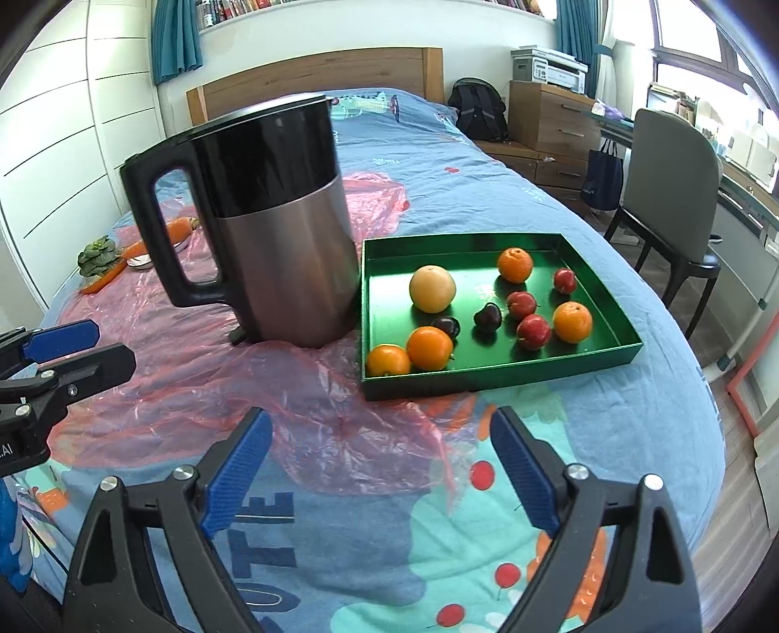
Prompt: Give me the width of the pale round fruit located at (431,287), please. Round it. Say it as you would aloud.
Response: Five centimetres.

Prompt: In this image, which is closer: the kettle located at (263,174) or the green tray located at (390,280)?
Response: The kettle.

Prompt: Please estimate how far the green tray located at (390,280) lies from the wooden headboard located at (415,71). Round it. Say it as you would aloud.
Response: One hundred sixty-five centimetres.

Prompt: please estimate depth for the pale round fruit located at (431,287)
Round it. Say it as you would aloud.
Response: Thirty centimetres.

